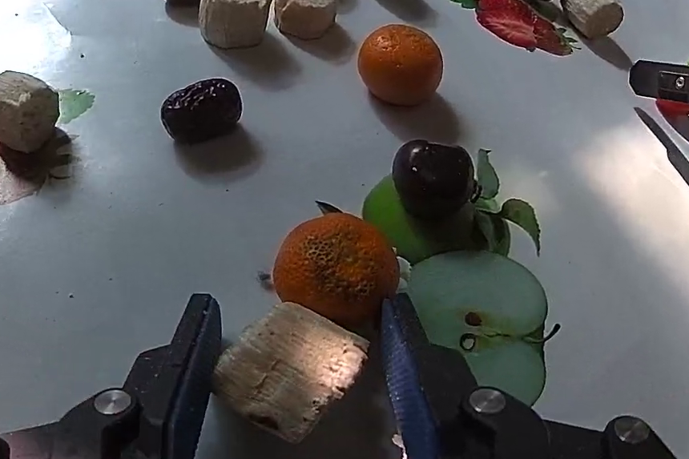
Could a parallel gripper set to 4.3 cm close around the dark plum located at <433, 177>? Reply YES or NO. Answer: YES
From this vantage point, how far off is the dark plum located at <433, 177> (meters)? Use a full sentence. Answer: The dark plum located at <433, 177> is at a depth of 0.146 m.
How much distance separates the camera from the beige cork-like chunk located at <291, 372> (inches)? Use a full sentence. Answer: Along the camera's viewing axis, the beige cork-like chunk located at <291, 372> is 3.9 in out.
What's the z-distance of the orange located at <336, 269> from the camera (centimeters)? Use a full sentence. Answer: From where the picture was taken, the orange located at <336, 269> is about 12.0 cm away.
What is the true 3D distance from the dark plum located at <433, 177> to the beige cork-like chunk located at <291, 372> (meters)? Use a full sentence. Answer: distance from the dark plum located at <433, 177> to the beige cork-like chunk located at <291, 372> is roughly 0.075 m
